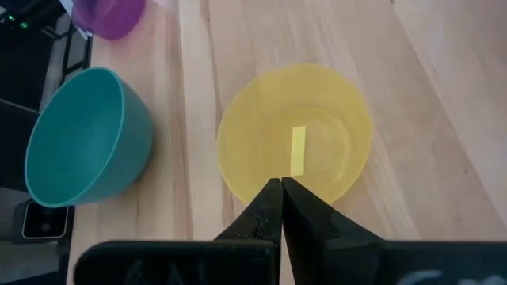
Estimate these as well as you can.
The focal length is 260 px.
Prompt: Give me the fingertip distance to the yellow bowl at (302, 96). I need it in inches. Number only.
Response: 5

